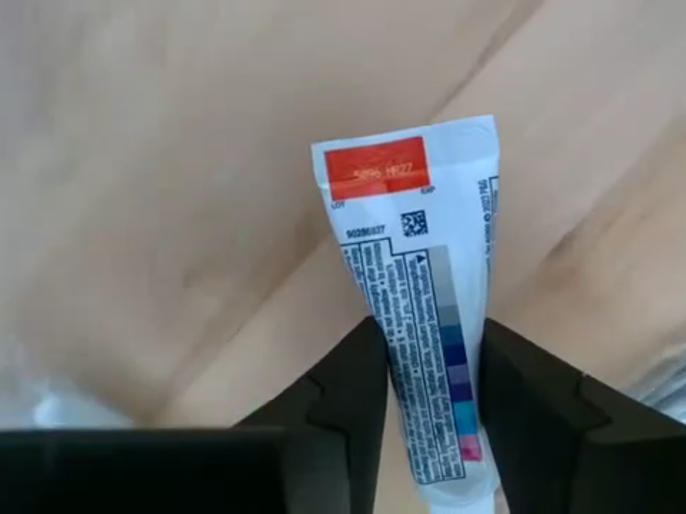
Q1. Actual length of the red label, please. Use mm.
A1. 18 mm.

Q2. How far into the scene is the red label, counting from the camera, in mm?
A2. 87 mm.

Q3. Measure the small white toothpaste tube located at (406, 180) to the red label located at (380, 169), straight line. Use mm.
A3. 5 mm.

